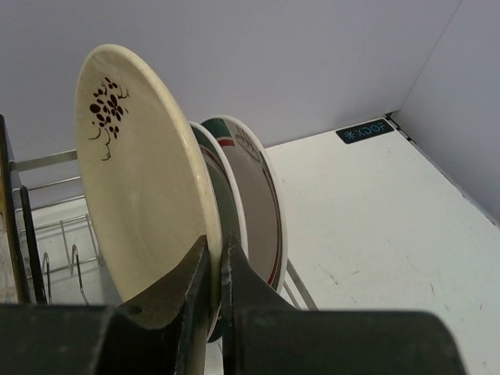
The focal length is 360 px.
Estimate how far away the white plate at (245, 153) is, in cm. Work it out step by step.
True size ≈ 14.4 cm
Edges: (227, 116), (283, 280)
Size in pixels = √((283 − 227)² + (280 − 116)²) = 173 px
Distance = focal length × true size / size in pixels = 360 × 14.4 / 173 = 30.0 cm
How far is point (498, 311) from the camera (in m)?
0.441
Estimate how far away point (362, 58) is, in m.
0.528
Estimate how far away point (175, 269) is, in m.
0.105
